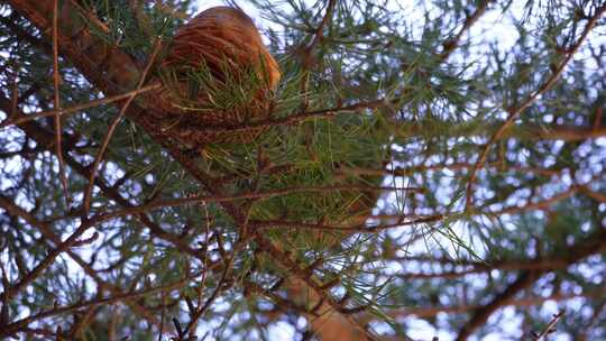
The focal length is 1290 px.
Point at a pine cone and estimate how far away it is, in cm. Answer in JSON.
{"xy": [217, 76], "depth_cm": 87.1}
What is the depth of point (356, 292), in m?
0.92
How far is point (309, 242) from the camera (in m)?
0.98
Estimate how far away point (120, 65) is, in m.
0.94
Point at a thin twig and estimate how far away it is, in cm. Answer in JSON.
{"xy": [113, 128], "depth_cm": 79.7}
